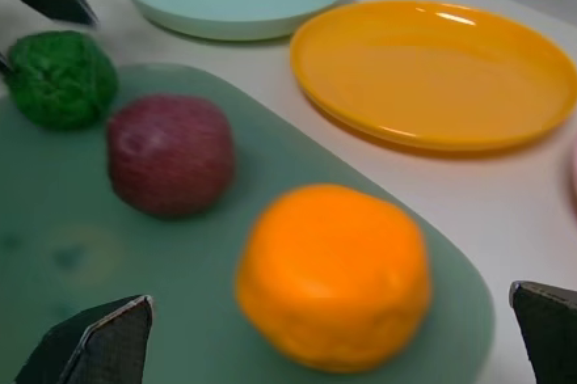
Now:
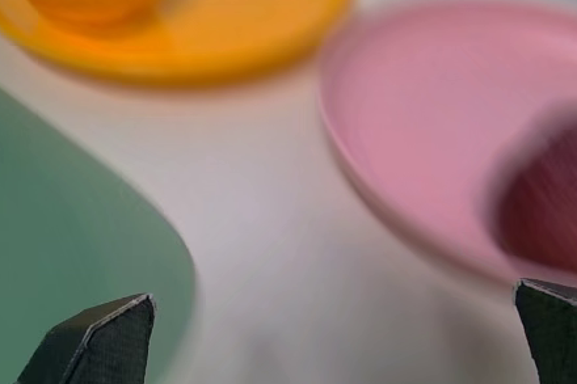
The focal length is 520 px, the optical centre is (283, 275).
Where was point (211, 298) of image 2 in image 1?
[500, 305]
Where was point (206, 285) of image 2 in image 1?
[494, 295]
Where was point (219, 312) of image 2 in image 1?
[508, 315]
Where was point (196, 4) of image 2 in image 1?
[440, 82]
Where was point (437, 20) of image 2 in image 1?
out of view
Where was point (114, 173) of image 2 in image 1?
[409, 208]
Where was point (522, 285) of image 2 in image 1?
on the gripper
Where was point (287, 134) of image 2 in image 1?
[534, 190]
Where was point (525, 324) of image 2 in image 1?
on the gripper
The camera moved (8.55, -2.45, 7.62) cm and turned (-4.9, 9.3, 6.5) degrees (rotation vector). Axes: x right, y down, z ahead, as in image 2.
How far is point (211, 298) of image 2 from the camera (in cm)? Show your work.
Match in image 1: (500, 305)
Lens distortion: small
Without the rotation = (500, 305) rotated by (4.9, -9.3, -6.5) degrees = (406, 241)
Disparity in x = 406 - 211 = 195 px
Pixels from centre = 406 - 283 = 123 px
Depth = (focal length * move right - pixels from centre * move ahead) / disparity = (520 * 8.55 - 123 * 7.62) / 195 = (4446 - 937.26) / 195 = 3508.74 / 195 = 18.0 cm
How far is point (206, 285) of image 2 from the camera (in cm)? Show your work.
Match in image 1: (494, 295)
Lens distortion: small
Without the rotation = (494, 295) rotated by (4.9, -9.3, -6.5) degrees = (400, 232)
Disparity in x = 400 - 206 = 194 px
Pixels from centre = 400 - 283 = 117 px
Depth = (focal length * move right - pixels from centre * move ahead) / disparity = (520 * 8.55 - 117 * 7.62) / 194 = (4446 - 891.54) / 194 = 3554.46 / 194 = 18.3 cm
